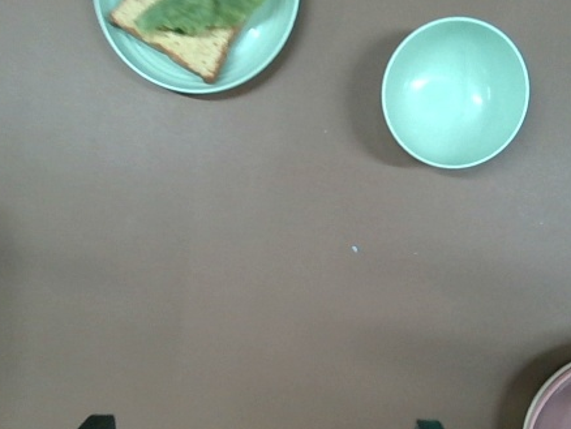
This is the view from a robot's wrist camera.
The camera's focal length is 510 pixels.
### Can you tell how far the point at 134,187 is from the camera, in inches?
21 in

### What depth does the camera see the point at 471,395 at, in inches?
21 in

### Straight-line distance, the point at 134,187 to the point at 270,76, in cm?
18 cm

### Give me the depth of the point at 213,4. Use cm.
49 cm

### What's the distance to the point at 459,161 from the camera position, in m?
0.49 m

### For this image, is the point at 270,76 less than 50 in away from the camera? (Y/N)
Y

